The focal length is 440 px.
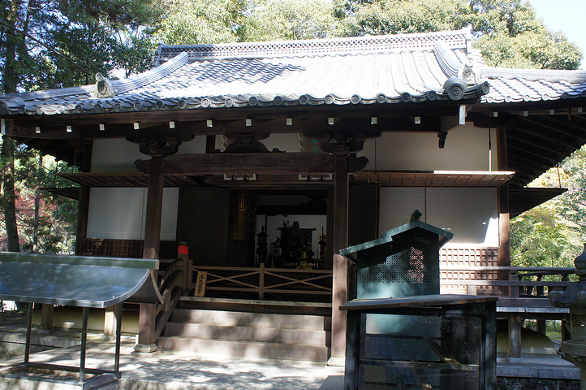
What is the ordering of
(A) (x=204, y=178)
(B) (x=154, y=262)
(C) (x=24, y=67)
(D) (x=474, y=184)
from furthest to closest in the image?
1. (C) (x=24, y=67)
2. (A) (x=204, y=178)
3. (D) (x=474, y=184)
4. (B) (x=154, y=262)

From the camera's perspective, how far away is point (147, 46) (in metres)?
18.6

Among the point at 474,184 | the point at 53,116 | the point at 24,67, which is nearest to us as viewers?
the point at 53,116

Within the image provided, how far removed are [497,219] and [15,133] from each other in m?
8.62

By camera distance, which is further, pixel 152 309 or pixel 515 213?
pixel 515 213

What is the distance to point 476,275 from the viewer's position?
7.90m

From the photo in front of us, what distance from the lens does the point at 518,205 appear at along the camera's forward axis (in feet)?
39.8

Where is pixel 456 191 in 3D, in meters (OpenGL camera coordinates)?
(3.12, 0.07, -8.55)

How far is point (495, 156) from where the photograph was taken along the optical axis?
8333 millimetres

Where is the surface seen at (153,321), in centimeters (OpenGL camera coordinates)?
(-239, -217, -752)

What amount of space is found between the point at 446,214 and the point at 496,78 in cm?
272

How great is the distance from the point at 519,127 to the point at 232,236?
663 cm

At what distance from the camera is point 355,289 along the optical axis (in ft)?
26.6

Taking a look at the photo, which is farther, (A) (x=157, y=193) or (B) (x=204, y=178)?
(B) (x=204, y=178)

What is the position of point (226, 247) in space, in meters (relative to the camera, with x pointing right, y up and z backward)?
(-1.56, -1.22, -10.24)

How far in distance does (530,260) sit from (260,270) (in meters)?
14.5

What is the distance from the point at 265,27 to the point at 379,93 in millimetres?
21427

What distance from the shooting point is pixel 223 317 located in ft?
26.7

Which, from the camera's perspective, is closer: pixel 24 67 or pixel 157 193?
pixel 157 193

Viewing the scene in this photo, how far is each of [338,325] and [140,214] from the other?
207 inches

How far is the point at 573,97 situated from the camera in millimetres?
6650

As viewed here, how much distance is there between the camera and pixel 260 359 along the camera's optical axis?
7285 mm

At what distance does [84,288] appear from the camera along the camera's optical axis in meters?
4.65
